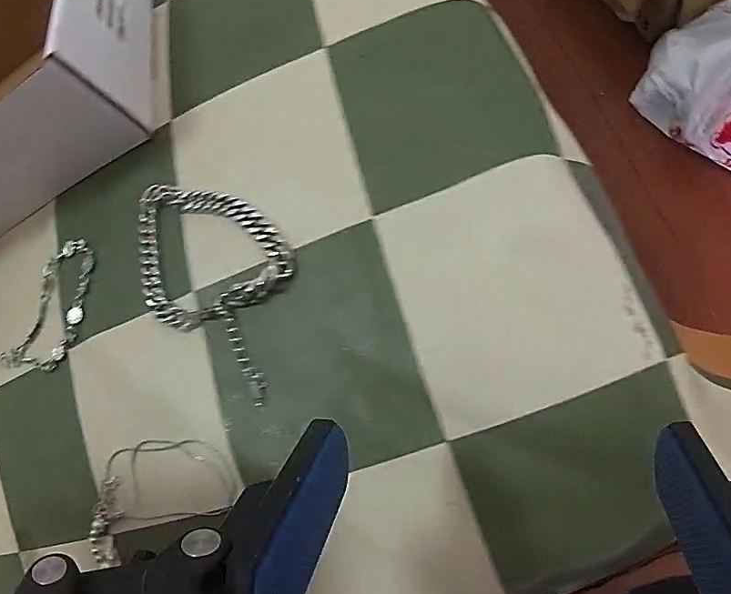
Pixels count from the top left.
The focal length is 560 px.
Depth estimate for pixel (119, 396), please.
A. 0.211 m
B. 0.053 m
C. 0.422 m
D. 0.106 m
A.
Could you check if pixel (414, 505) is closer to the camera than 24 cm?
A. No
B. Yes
B.
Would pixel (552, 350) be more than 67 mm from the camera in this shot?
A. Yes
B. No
A.
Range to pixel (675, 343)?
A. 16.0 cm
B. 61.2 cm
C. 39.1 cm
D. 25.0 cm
A.
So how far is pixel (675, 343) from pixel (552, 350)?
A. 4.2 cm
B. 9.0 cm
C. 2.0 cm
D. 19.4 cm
A.
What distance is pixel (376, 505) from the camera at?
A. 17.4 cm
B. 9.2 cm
A.
